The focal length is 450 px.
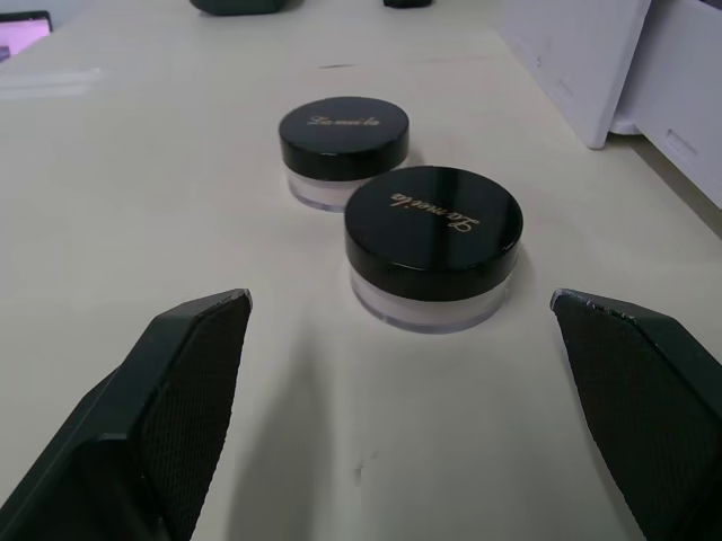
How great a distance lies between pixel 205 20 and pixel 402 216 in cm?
37.3

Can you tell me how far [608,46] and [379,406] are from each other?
0.583 ft

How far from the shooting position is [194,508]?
0.231ft

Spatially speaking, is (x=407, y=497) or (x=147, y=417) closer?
(x=147, y=417)

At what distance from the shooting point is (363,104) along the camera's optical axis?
7.69 inches

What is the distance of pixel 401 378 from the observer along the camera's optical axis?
125 mm

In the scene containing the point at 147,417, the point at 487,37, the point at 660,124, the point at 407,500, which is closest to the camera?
the point at 147,417

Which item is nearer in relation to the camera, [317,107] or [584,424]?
[584,424]

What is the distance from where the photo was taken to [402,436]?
4.43 inches

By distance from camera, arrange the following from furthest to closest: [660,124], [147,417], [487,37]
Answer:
[487,37]
[660,124]
[147,417]

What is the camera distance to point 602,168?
0.649 feet

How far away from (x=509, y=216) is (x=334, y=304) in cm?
6.1

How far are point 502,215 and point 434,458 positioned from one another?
0.07m

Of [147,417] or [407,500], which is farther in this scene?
[407,500]

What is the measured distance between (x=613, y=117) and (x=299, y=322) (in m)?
0.17

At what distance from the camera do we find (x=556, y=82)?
24.1cm

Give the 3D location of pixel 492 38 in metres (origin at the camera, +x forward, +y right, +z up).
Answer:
(0.333, 0.102, 0.170)

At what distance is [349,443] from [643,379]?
0.07 meters

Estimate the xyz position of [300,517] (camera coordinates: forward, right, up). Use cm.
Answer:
(9.9, -1.3, -5.8)

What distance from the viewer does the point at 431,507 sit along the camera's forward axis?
100 millimetres

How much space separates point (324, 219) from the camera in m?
0.18

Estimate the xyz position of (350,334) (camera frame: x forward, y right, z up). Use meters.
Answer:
(0.138, -0.002, -0.022)

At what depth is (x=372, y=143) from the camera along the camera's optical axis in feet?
0.56
